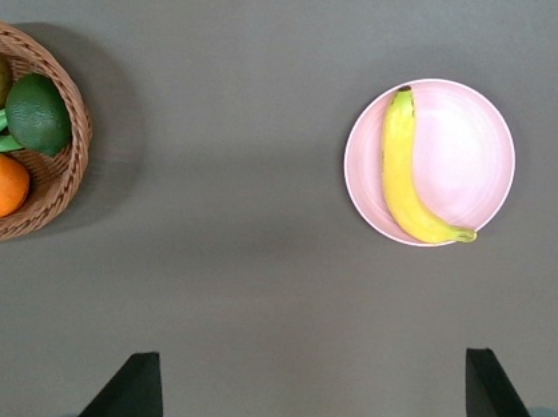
(1) The banana at 407,209, left or right of the fingertips, and how much?
Solution: 8.5 centimeters to the right or so.
(2) How far ahead of the fingertips, in the direction they point, is the banana at 407,209?
Solution: 43.3 centimeters ahead.
